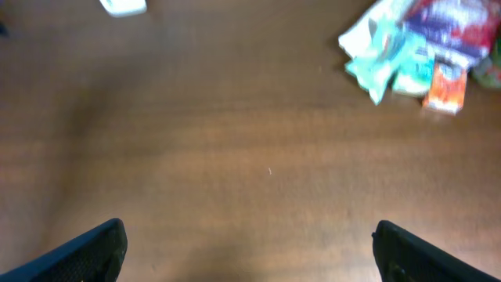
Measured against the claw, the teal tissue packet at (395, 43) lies right.
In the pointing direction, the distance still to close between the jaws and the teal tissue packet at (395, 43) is 0.37 metres.
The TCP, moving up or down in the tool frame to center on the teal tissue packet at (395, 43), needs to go 0.04 metres up.
